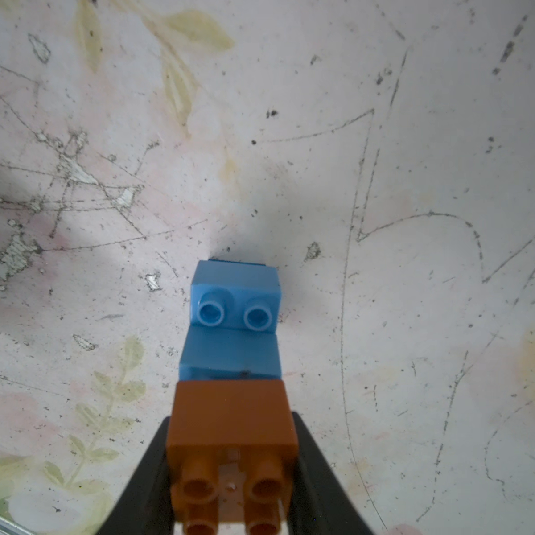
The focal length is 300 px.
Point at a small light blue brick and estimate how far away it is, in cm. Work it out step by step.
Location: (222, 353)
Edges: (182, 352), (278, 351)
Size in the image = sqrt((278 - 182)^2 + (352 - 351)^2) = 96 px
Physical size: about 3.1 cm
Depth = focal length * physical size / size in the image = 300 * 3.1 / 96 = 9.7 cm
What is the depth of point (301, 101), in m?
0.13
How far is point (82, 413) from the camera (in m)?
0.21
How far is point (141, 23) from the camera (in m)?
0.12
